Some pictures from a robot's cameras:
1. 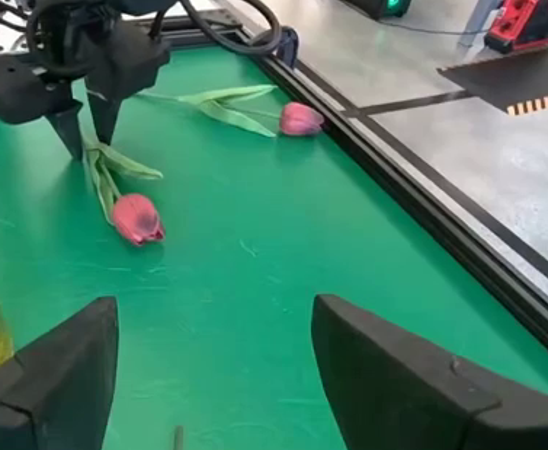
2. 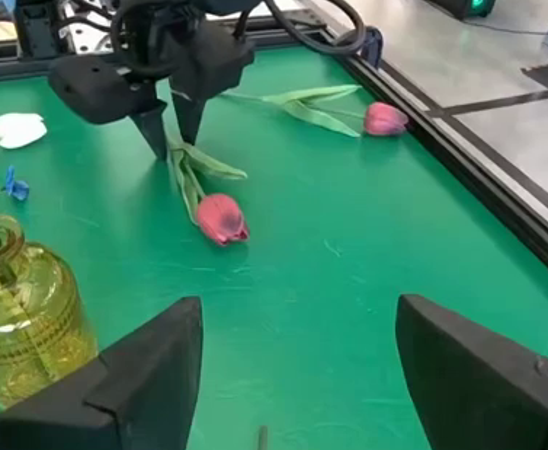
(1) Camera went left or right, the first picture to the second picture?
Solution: left
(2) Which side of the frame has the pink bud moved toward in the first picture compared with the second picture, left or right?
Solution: left
